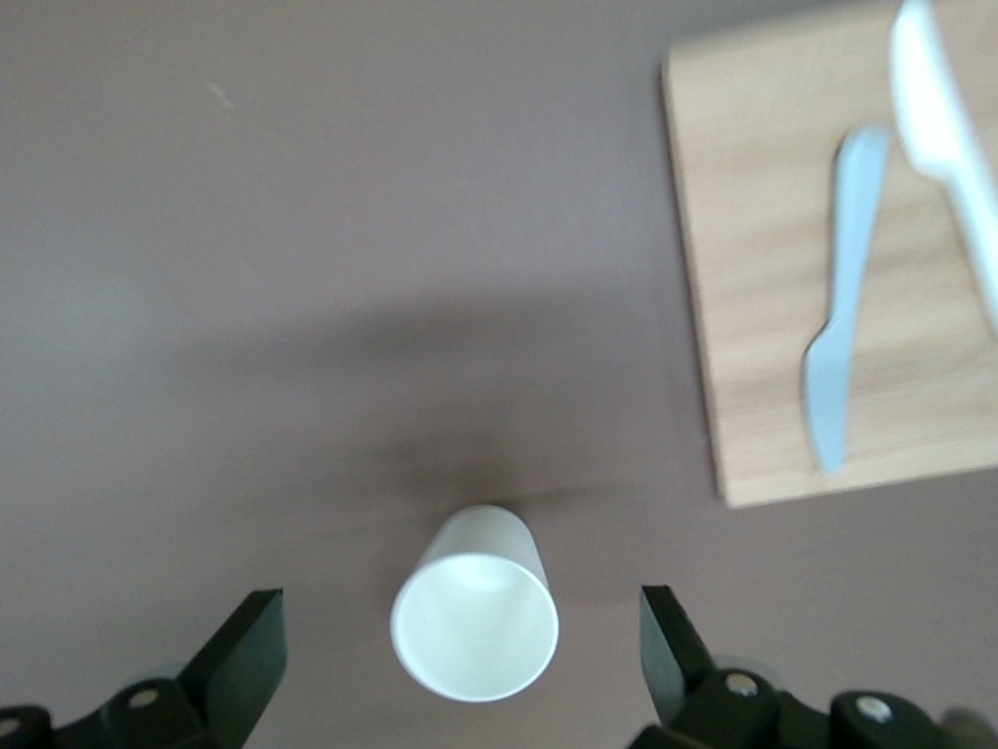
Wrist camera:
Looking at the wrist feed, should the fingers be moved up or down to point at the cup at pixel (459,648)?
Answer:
down
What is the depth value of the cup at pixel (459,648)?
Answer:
~30.3 cm
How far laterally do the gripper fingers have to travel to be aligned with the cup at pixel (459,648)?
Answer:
left by 1.0 cm
